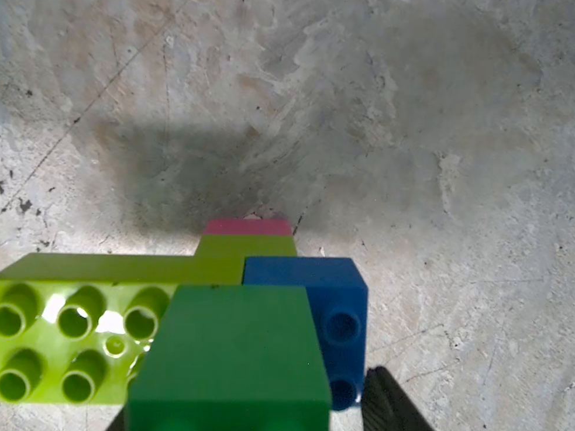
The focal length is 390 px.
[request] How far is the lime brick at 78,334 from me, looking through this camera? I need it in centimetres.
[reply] Approx. 10.0 centimetres.
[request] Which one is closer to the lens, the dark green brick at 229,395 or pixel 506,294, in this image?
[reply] The dark green brick at 229,395.
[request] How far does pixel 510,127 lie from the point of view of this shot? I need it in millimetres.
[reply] Approx. 160 millimetres.
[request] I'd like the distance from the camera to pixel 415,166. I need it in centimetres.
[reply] Approx. 15.9 centimetres.
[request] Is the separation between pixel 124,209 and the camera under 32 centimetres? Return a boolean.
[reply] True
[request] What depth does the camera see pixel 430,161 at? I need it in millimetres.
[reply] Approx. 159 millimetres.
